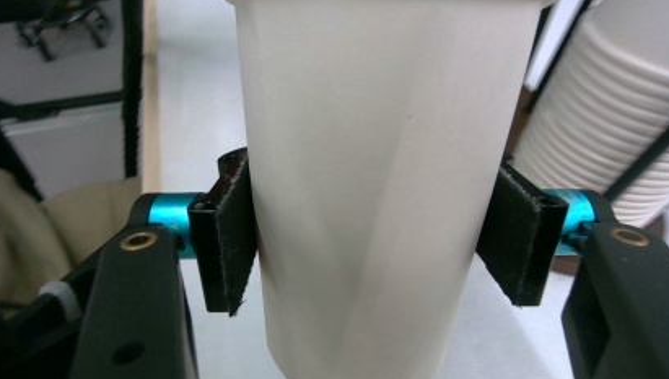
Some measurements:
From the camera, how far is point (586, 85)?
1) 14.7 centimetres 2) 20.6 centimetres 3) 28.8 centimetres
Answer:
1
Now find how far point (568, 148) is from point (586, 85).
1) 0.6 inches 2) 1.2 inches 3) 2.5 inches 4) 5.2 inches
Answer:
2
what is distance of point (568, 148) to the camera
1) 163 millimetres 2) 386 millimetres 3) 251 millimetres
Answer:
1
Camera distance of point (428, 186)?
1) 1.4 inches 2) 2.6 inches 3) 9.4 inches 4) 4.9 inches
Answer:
2
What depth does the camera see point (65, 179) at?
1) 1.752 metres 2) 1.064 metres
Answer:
2
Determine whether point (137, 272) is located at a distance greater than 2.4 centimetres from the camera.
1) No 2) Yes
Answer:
2
